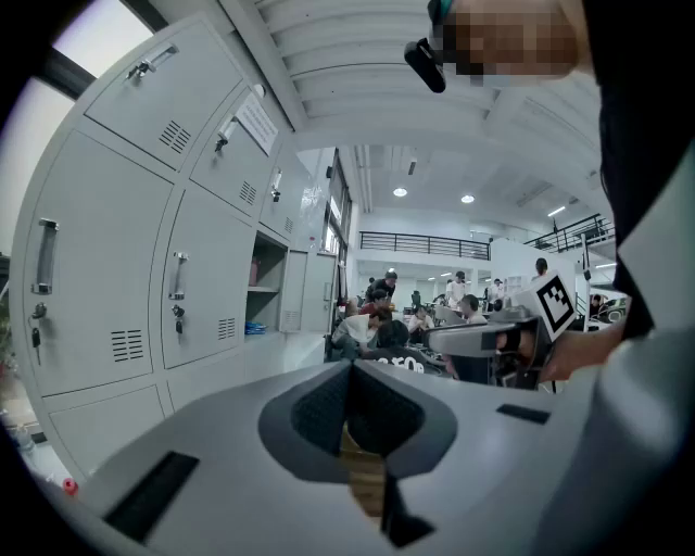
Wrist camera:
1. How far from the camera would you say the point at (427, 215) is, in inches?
224.8 in.
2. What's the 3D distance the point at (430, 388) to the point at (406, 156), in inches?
approx 204.0 in
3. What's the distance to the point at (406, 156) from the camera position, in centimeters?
Roughly 370.2 cm from the viewpoint.
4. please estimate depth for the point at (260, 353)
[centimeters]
59.3 cm from the camera.
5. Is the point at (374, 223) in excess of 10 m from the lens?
no
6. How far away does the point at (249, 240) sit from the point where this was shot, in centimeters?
Roughly 51.2 cm.
